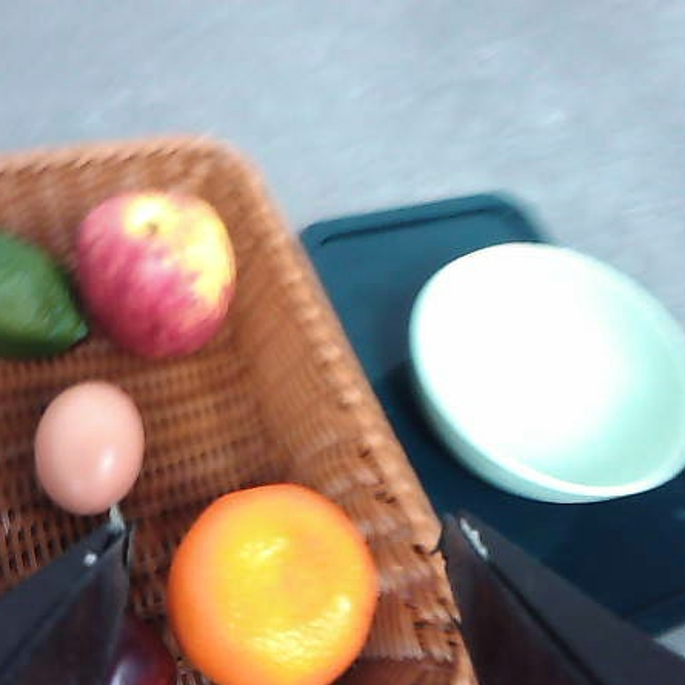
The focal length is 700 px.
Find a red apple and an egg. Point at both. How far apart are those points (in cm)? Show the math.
Red apple: at (156, 250), depth ~ 29.9 cm
Egg: at (90, 430), depth ~ 28.5 cm
Difference in the image plane ~ 8.0 cm
Depth difference = 29.9 - 28.5 = 1.4 cm
Distance = sqrt(difference in the image plane**2 + depth difference**2) = sqrt(8.0**2 + 1.4**2) = 8.1 cm
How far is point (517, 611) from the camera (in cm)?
9.5
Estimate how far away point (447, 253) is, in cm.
43.6
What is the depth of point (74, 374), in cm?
34.0
